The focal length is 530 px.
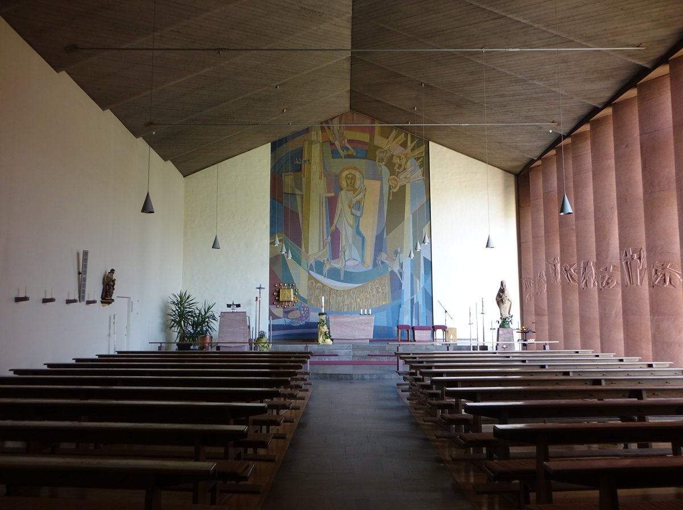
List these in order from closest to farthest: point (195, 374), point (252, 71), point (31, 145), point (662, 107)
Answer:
1. point (195, 374)
2. point (31, 145)
3. point (662, 107)
4. point (252, 71)

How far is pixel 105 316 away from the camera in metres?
9.95

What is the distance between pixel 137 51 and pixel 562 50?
22.9 ft

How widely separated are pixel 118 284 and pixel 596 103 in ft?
33.1

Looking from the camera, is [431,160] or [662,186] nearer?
[662,186]

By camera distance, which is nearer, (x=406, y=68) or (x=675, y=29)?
(x=675, y=29)

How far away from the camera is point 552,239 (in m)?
13.2

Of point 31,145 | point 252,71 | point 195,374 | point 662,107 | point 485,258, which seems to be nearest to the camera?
point 195,374

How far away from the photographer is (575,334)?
38.8 feet

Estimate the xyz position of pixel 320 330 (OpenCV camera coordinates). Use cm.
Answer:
(-51, 180, 1279)

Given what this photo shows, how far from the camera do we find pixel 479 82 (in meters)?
11.1

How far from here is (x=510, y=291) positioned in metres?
15.1

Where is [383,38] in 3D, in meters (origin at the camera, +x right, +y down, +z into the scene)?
(0.82, -4.21, 10.38)

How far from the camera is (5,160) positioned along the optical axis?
666cm

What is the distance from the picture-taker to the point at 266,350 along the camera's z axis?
11.1m

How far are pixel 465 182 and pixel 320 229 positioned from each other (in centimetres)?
444

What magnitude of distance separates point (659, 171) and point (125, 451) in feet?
28.2

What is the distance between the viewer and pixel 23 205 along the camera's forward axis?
709 cm

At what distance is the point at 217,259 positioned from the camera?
50.3 ft

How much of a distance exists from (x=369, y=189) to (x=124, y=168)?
693 cm

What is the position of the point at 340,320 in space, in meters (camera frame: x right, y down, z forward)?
(-0.04, 1.70, 13.84)

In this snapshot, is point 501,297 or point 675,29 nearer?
point 675,29

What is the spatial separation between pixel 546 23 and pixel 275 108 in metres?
6.85
